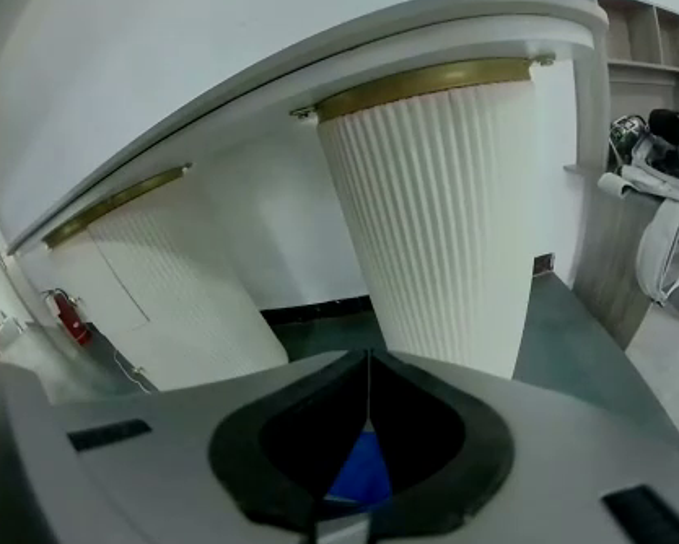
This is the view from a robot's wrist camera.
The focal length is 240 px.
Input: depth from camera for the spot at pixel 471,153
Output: 176 mm
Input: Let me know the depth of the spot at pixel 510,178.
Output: 185 mm
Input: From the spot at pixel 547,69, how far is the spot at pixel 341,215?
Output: 787 mm
